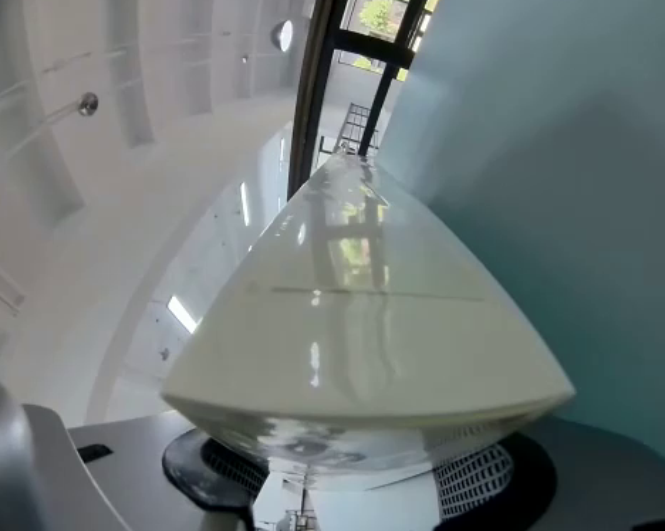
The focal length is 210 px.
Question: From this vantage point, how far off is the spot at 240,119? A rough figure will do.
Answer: Depth: 325 centimeters.

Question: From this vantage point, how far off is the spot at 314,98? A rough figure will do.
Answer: Depth: 53 centimeters.

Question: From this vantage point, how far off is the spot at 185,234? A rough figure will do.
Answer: Depth: 178 centimeters.

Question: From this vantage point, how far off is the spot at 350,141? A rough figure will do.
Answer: Depth: 390 centimeters.

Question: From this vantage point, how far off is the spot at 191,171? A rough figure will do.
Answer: Depth: 219 centimeters.

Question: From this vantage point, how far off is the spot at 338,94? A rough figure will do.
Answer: Depth: 459 centimeters.

